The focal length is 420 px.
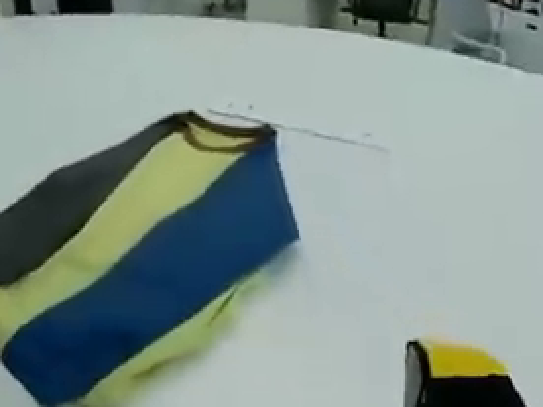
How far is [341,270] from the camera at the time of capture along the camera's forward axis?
16.11 inches

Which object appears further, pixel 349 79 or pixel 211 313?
pixel 349 79

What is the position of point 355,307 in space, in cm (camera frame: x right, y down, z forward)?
(8.0, 9.5, 37.2)

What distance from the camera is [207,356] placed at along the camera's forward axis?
32.3cm

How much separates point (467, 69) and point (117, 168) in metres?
0.861

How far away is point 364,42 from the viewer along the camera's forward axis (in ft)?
3.413

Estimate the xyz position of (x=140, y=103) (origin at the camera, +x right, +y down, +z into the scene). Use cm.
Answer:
(-22.9, -17.8, 69.7)

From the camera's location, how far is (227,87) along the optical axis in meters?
0.756

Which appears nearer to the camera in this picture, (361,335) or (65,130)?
(361,335)

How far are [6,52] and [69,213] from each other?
3.075ft

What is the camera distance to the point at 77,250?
38.0 centimetres

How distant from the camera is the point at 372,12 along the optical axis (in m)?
3.019

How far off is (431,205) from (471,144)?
203 mm

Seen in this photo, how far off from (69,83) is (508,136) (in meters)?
0.871

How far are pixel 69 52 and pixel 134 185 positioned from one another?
71.4 centimetres

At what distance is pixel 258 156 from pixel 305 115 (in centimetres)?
16.7

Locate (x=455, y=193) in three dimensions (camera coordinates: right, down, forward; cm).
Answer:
(24.7, -0.8, 51.7)

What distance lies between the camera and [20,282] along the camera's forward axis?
350mm

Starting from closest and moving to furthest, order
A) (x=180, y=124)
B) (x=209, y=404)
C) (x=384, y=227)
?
(x=209, y=404) < (x=384, y=227) < (x=180, y=124)

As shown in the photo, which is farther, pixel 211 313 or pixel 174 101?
pixel 174 101

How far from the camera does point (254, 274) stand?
1.233ft

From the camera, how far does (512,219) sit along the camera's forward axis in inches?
18.88

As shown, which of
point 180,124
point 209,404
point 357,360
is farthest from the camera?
point 180,124
